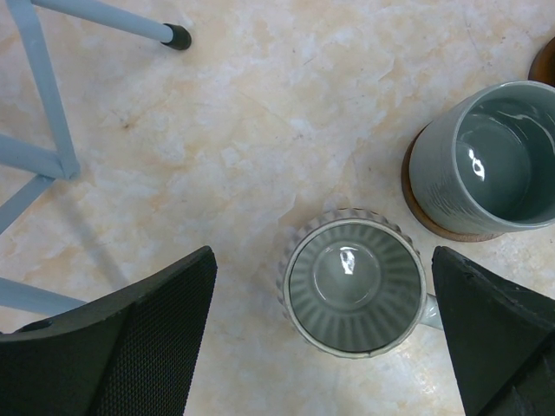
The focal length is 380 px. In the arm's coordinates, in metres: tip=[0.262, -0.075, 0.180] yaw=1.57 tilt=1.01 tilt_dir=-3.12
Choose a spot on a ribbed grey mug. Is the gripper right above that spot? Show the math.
Ribbed grey mug: at (507, 171)
Where the gripper would land: (328, 258)
Offset right in the image ~ 0.146 m
Offset up in the image ~ 0.072 m
Image right, in the arm's axes = (cos(yaw), sin(yaw)) = (cos(1.57), sin(1.57)) = (0.001, 1.000)
Image up, in the arm's axes = (-sin(yaw), cos(yaw)) = (-1.000, 0.001)
Move = offset right * image right + offset up * image up = 0.146 * (0.001, 1.000) + 0.072 * (-1.000, 0.001) = (-0.072, 0.146) m
Goal = tip + move = (0.262, -0.075) + (-0.072, 0.146) = (0.190, 0.071) m
Distance to move = sqrt((-0.072)**2 + 0.146**2) = 0.163 m
Lined up (within 0.02 m)? 0.163 >= 0.02, so no
